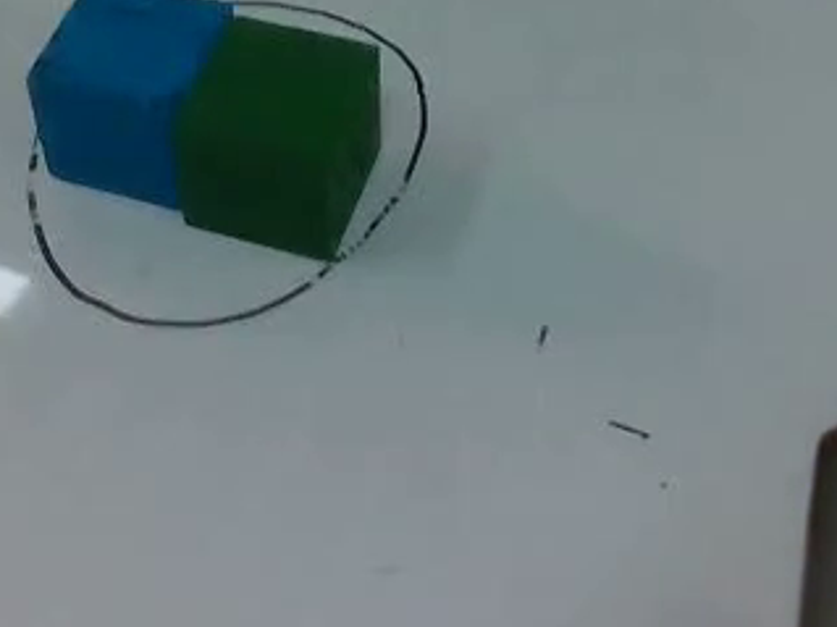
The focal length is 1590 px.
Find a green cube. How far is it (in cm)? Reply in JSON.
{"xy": [279, 119], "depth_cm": 45.8}
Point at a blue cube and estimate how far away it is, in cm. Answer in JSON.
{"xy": [127, 51], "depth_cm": 47.8}
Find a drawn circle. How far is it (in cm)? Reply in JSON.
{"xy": [35, 169], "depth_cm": 51.4}
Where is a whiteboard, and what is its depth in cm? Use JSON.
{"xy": [762, 184], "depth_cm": 50.0}
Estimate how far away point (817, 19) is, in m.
0.553
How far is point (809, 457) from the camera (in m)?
0.432
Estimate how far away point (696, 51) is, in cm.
54.3
